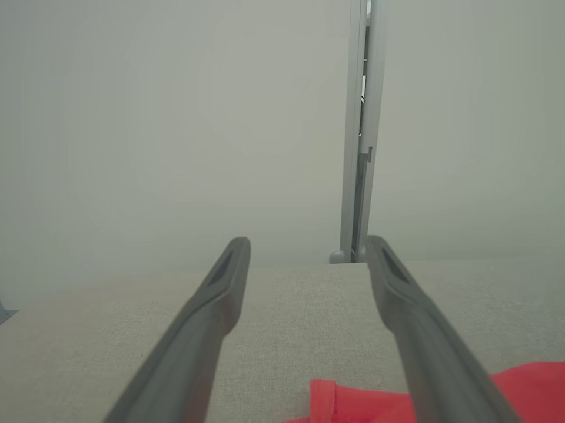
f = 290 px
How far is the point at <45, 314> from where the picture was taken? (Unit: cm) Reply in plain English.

The depth is 38.5 centimeters.

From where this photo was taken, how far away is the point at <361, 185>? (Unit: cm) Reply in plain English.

68.4 centimeters.

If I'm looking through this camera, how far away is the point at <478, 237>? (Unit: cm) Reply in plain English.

About 70.6 centimeters.

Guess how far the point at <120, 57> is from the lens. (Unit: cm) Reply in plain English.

About 58.1 centimeters.

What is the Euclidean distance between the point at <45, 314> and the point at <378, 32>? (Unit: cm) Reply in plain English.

Around 70.9 centimeters.

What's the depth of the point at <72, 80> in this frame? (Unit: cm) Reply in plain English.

The camera is 60.1 centimeters from the point at <72, 80>.

